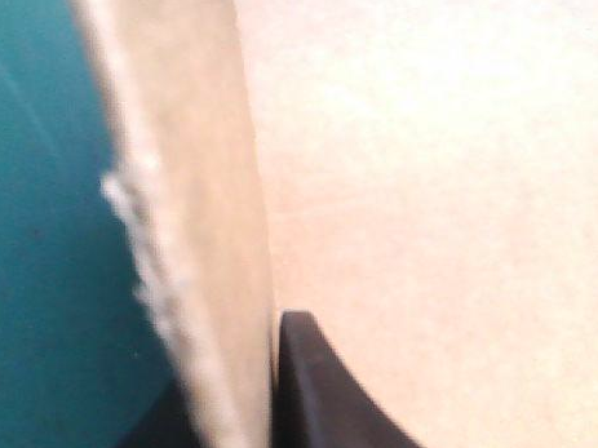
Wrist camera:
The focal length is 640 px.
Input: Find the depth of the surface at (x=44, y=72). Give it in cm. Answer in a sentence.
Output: Its depth is about 17.3 centimetres.
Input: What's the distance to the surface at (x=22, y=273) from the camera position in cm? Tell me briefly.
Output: Around 18.1 centimetres.
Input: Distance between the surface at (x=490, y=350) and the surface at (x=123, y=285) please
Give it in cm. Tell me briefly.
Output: About 10.7 centimetres, straight-line.
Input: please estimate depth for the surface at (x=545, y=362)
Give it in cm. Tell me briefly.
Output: 19.1 centimetres.
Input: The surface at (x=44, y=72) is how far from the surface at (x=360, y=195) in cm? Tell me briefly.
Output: About 9.4 centimetres apart.
